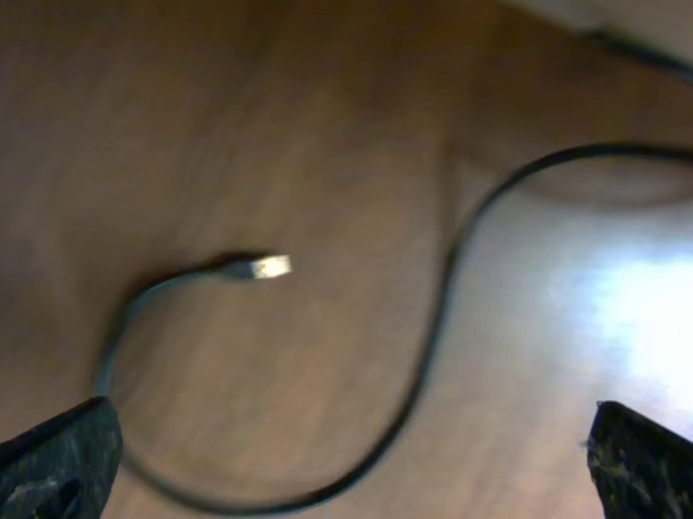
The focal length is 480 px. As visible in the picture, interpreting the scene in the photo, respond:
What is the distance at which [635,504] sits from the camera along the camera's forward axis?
0.082m

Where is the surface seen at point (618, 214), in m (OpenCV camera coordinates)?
(0.152, -0.025, 0.266)

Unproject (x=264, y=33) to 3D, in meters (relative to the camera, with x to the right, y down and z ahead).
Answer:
(-0.045, -0.126, 0.268)

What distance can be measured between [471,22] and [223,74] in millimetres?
141

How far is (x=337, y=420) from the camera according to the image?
27.4 cm

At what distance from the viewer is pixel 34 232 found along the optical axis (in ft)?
0.903

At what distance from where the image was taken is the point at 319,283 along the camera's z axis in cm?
27.2

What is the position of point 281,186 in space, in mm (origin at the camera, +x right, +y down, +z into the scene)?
(-36, -41, 271)

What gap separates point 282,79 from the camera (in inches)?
10.57

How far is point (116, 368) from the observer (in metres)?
0.277

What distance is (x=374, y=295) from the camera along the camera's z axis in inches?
10.68

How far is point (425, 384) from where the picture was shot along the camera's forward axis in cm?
27.2

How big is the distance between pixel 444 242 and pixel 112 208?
0.617ft

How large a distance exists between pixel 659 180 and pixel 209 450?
29.7cm

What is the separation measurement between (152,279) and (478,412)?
0.200m

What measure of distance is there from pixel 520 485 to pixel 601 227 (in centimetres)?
15.4

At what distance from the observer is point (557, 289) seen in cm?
26.8

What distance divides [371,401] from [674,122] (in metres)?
0.231
